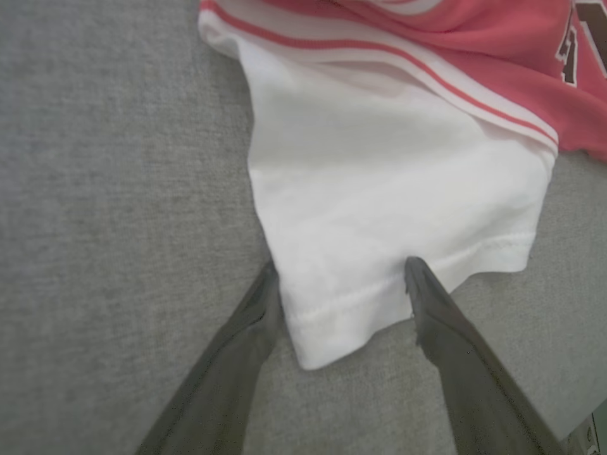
Query: What depth does the camera see the point at 378,179 at, in millimetres?
Result: ~109 millimeters.
Query: What depth does the camera see the point at 330,417 at, in millimetres?
Result: ~98 millimeters.
Query: What depth does the camera see the point at 580,367 at, in millimetres?
Result: ~160 millimeters.
Query: What depth does the camera see the point at 366,248 at, in millimetres?
Result: ~103 millimeters.
Query: What depth does the camera see the point at 385,424 at, in millimetres?
Result: ~106 millimeters.
Query: What depth does the camera see the point at 274,105 at, in millimetres?
Result: ~89 millimeters.
Query: Tell me the distance from the viewpoint to the point at 457,380. I need it in millimetres.
Result: ~63 millimeters.
Query: What distance is there between the point at 378,179 and the point at 274,105, in millimetres?
Result: ~44 millimeters.
